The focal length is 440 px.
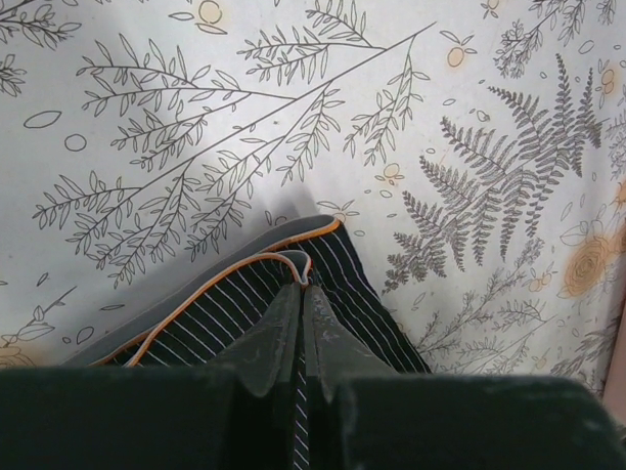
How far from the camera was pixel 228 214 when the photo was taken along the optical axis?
176 mm

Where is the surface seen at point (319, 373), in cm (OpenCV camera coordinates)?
(0.1, 2.4, 7.5)

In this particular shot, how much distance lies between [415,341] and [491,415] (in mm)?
230

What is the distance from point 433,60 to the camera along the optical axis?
0.189 meters

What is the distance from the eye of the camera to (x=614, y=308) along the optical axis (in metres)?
0.334

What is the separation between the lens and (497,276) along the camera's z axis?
0.261 meters

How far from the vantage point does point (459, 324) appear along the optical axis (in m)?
0.263

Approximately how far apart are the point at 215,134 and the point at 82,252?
64 mm

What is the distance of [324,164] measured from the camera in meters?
0.185

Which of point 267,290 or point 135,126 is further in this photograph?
point 267,290

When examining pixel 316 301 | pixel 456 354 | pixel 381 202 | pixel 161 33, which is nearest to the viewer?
pixel 316 301

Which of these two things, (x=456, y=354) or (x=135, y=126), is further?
(x=456, y=354)

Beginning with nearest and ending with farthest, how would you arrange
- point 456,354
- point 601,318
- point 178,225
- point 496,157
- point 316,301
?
point 316,301 → point 178,225 → point 496,157 → point 456,354 → point 601,318

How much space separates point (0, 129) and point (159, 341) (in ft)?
0.300

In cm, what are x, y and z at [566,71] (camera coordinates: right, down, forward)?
(12.8, -8.3, 22.3)

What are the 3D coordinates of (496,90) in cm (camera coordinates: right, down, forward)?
(8.7, -6.8, 20.9)

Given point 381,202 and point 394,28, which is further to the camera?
point 381,202

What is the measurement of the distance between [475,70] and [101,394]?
0.683 ft

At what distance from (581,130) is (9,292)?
0.929 ft

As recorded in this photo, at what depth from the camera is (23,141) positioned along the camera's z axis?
13.7 centimetres

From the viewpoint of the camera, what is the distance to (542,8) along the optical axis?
20.3 cm

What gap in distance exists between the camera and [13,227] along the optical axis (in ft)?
0.475
